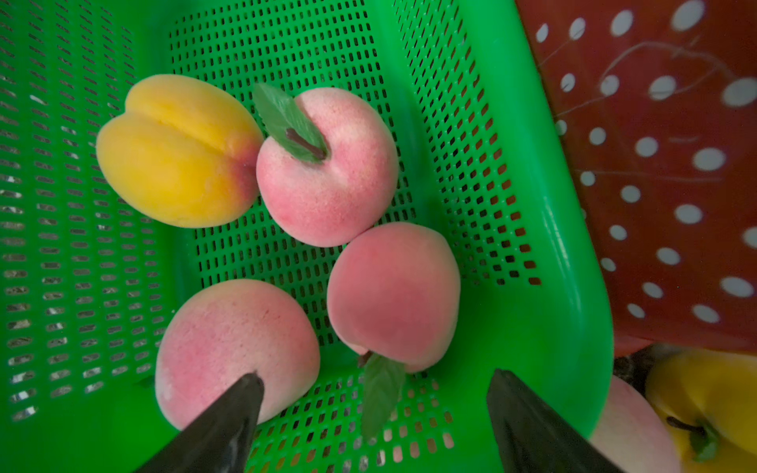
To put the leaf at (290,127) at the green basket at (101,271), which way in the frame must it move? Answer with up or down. Down
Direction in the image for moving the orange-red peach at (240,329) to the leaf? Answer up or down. Up
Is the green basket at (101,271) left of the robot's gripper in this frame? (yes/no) Yes
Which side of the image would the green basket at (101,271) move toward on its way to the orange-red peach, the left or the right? Right
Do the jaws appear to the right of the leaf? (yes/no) Yes
